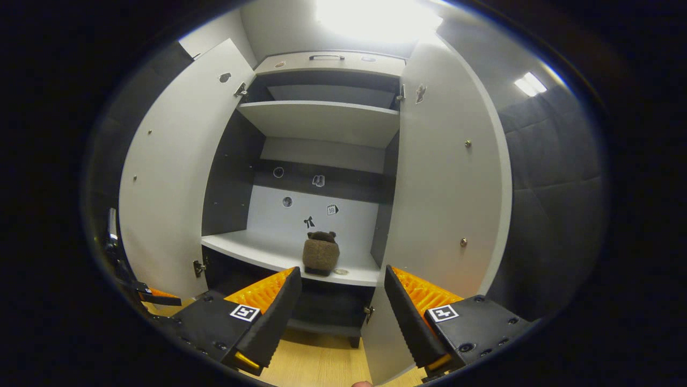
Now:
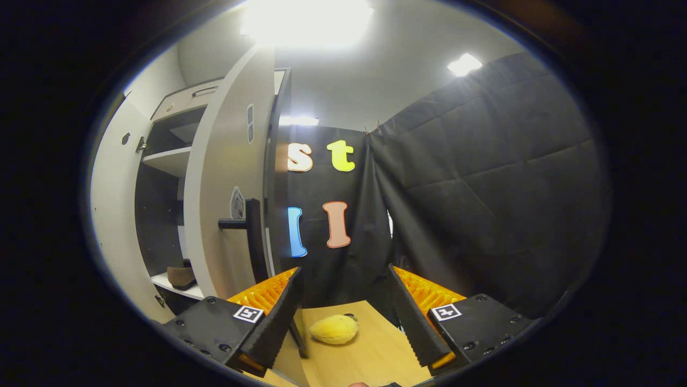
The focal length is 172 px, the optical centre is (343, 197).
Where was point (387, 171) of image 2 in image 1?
hidden
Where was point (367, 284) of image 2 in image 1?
hidden
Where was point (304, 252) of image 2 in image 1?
hidden
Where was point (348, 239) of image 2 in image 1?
hidden
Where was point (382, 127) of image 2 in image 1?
hidden
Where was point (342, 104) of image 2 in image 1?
hidden
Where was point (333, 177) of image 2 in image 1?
hidden
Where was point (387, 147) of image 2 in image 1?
hidden
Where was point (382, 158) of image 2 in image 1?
hidden
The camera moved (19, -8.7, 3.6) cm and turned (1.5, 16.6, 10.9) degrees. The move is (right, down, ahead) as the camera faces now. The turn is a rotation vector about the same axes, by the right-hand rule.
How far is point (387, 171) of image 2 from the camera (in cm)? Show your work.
Same point in image 1: hidden, so can't triangulate
Estimated depth ≈ 104.8 cm
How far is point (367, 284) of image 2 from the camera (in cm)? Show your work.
Same point in image 1: hidden, so can't triangulate
Estimated depth ≈ 95.5 cm
